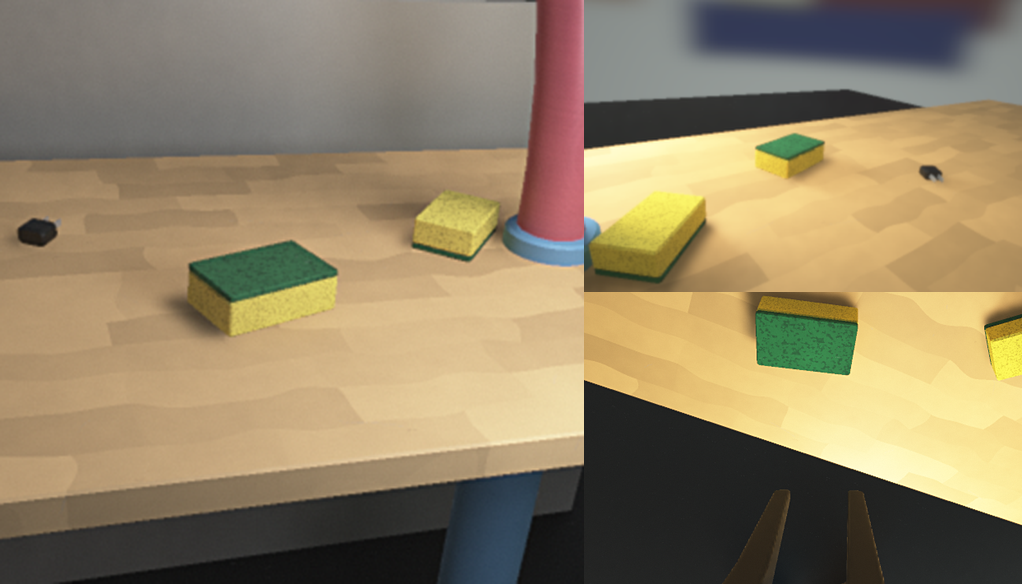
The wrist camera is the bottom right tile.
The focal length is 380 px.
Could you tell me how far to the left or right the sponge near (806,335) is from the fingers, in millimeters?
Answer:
Roughly 37mm to the left for the sponge near (806,335).
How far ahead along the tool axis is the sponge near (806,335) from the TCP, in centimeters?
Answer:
28.8cm from the fingertips.
